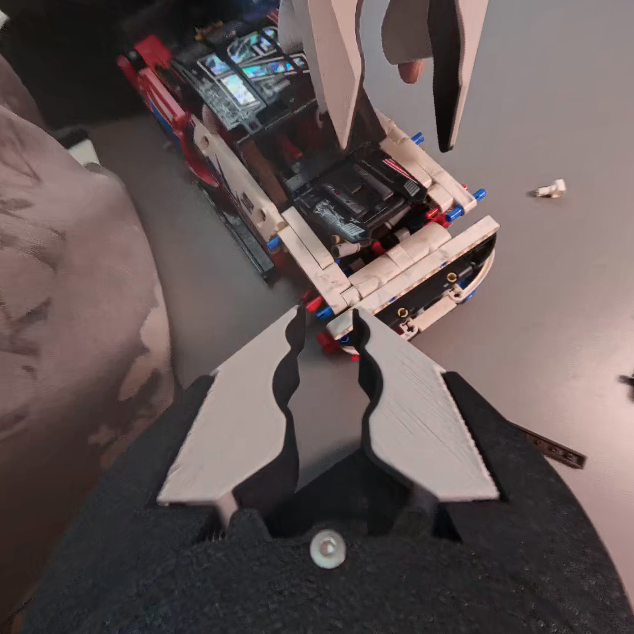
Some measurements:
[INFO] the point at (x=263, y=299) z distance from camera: 217 millimetres
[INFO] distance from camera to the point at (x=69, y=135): 286 millimetres
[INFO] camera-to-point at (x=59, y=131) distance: 289 millimetres
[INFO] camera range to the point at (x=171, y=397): 204 millimetres
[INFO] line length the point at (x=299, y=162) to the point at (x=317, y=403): 135 millimetres
